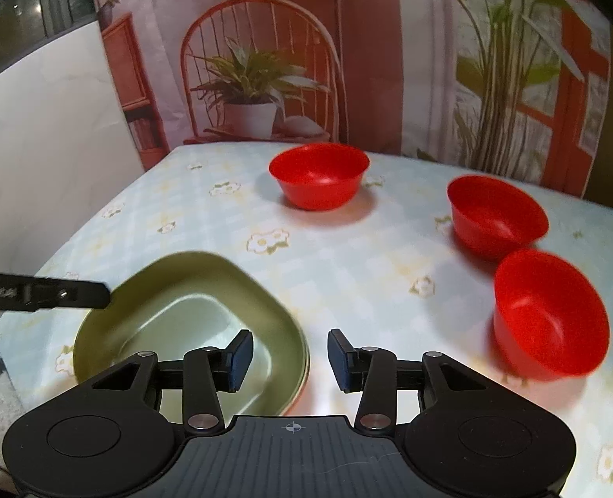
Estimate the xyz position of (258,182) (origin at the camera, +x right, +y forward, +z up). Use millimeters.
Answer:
(-69, 417, 97)

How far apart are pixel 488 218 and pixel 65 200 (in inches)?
46.94

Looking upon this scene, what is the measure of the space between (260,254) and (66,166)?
96.1 centimetres

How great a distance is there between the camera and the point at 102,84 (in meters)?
0.736

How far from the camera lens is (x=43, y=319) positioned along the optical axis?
0.249 m

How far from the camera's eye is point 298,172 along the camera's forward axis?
37.8 cm

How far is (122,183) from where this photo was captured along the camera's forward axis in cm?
97.2

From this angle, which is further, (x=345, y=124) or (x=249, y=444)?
(x=345, y=124)

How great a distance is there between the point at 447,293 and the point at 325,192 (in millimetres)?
160

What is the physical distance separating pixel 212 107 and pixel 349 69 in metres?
0.352

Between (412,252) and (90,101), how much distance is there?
1106mm

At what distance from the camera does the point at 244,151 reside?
1.717ft

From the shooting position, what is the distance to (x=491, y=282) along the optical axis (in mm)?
240

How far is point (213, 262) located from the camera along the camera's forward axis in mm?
184

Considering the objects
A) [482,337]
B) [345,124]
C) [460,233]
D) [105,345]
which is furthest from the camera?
[345,124]

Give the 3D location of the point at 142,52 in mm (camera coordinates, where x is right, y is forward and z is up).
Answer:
(-432, 574, 546)

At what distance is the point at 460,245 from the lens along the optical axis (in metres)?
0.282

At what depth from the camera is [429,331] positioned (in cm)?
21.3

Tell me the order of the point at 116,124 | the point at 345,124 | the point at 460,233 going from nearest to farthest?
the point at 460,233 < the point at 345,124 < the point at 116,124

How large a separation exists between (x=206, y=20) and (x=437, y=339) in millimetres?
705

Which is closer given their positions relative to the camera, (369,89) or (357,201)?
(357,201)

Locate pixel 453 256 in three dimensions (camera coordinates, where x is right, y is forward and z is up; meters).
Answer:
(0.149, 0.271, -0.006)

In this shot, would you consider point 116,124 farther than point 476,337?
Yes
